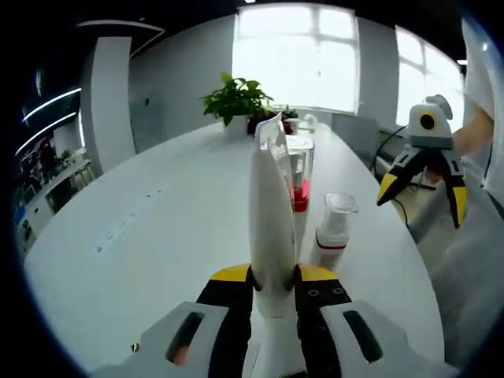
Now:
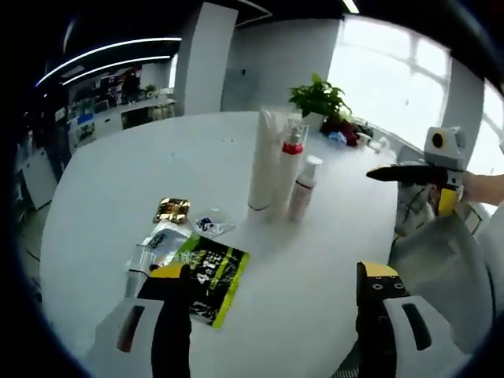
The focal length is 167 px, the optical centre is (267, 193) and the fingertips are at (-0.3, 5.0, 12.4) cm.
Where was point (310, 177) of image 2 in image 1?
[338, 233]
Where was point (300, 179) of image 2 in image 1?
[327, 242]
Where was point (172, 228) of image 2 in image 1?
out of view
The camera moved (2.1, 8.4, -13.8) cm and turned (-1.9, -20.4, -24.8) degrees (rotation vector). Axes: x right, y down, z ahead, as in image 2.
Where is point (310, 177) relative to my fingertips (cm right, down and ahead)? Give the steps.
Match in image 1: (338, 233)
Lens distortion: small
Without the rotation = (338, 233) rotated by (1.9, 20.4, 24.8) degrees = (390, 282)
Shift in y = 282 - 177 = 105 px
Pixels from centre = 282 - 193 = 89 px
Depth = (focal length * move down - pixels from centre * move ahead) / shift = (167 * 8.4 - 89 * (-13.8)) / 105 = (1402.8 - (-1228.2)) / 105 = 2631 / 105 = 25.1 cm
Right of the camera: about 6.6 cm
Down from the camera: about -2.5 cm
Offset = (right, down, depth) - fingertips = (6.6, -2.5, 25.1) - (-0.3, 5.0, 12.4) = (6.9, -7.5, 12.7) cm
Between the fingers? no
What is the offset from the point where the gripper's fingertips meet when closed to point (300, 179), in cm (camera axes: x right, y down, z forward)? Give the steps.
Match in image 1: (327, 242)
Lens distortion: small
Without the rotation = (327, 242) rotated by (1.9, 20.4, 24.8) degrees = (371, 283)
Shift in y = 283 - 179 = 104 px
Pixels from centre = 283 - 193 = 90 px
Depth = (focal length * move down - pixels from centre * move ahead) / shift = (167 * 8.4 - 90 * (-13.8)) / 104 = (1402.8 - (-1242)) / 104 = 2644.8 / 104 = 25.4 cm
Right of the camera: about 5.0 cm
Down from the camera: about -2.3 cm
Offset = (right, down, depth) - fingertips = (5.0, -2.3, 25.4) - (-0.3, 5.0, 12.4) = (5.3, -7.3, 13.0) cm
Between the fingers? no
